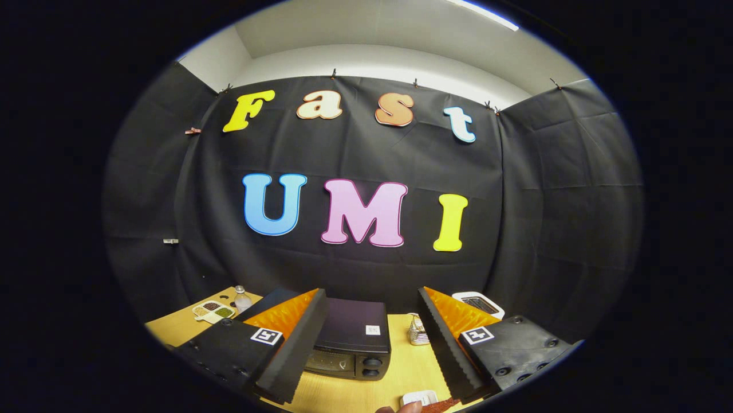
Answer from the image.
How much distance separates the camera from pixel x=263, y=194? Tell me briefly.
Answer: About 72.5 cm.
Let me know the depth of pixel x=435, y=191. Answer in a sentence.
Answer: It's 79.5 cm away.
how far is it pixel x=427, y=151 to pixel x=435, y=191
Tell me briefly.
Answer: Somewhere around 21.6 cm.
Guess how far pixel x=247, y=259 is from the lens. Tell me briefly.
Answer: About 71.2 cm from the camera.
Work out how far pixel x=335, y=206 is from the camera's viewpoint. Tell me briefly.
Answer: 75.5 cm, roughly.
